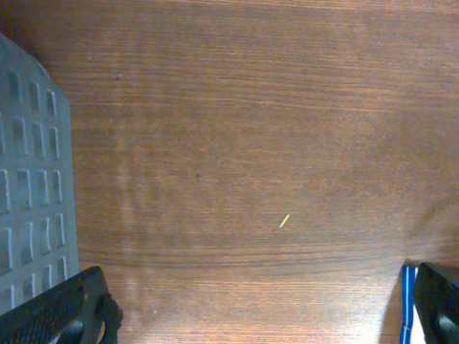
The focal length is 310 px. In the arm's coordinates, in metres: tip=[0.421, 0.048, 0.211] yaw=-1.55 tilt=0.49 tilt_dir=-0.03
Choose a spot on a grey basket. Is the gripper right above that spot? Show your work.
Grey basket: pixel (16, 240)
Going straight down, the gripper lands at: (257, 212)
Error right in the image: about -0.170 m
Error up in the image: about -0.011 m
Image right, in the arm's axes = (cos(yaw), sin(yaw)) = (cos(-1.55), sin(-1.55)) = (0.021, -1.000)
Image up, in the arm's axes = (-sin(yaw), cos(yaw)) = (1.000, 0.021)
Move = error right * image right + error up * image up = -0.170 * (0.021, -1.000) + (-0.011) * (1.000, 0.021) = (-0.015, 0.170) m
Target = tip + move = (0.421, 0.048) + (-0.015, 0.170) = (0.406, 0.218) m
Distance to move = sqrt((-0.015)^2 + 0.170^2) = 0.171 m
Lined up (within 0.02 m)? 0.171 >= 0.02, so no
